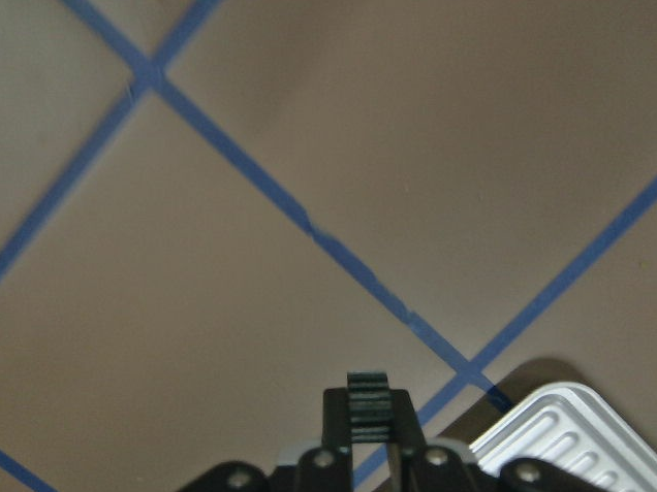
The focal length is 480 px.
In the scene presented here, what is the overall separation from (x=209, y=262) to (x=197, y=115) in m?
0.08

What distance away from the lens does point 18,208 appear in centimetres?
26.6

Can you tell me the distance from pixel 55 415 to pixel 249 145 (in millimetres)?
204

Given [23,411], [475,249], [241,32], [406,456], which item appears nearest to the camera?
[406,456]

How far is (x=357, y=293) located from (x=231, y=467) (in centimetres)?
17.5

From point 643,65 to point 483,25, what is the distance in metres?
0.09

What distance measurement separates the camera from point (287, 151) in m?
0.26

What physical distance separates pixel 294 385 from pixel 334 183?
123mm

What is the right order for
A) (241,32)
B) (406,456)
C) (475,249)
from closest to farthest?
1. (406,456)
2. (241,32)
3. (475,249)

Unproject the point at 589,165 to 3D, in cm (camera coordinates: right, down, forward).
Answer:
(14.1, -4.4, 25.9)

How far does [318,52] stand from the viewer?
0.25 metres

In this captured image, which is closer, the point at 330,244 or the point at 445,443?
the point at 445,443

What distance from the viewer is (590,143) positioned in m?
0.26

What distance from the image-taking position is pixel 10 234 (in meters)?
0.27

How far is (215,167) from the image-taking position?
0.26 meters

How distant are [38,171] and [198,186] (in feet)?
0.29

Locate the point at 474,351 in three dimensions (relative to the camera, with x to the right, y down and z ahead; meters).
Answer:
(0.086, 0.062, 0.283)

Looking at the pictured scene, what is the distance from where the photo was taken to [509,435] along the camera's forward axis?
0.29m

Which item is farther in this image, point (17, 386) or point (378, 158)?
point (17, 386)

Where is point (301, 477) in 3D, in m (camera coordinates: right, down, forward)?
(-0.006, 0.052, 0.107)

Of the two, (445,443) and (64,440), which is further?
(64,440)

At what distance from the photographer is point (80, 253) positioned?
0.888 feet

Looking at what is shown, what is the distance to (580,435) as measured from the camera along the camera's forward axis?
293 millimetres
